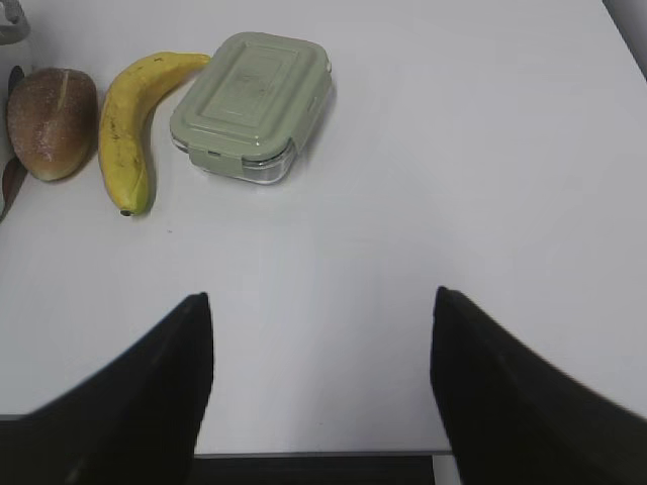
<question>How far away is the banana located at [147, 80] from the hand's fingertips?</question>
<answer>The banana sits 41.4 centimeters from the gripper's fingertips.</answer>
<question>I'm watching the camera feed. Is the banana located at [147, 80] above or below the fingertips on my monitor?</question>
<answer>In the photo, the banana located at [147, 80] is above the fingertips.</answer>
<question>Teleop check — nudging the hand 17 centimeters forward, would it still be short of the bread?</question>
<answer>yes</answer>
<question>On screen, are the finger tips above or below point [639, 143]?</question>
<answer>The finger tips appear below point [639, 143] in the image.</answer>
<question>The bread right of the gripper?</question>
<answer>no</answer>
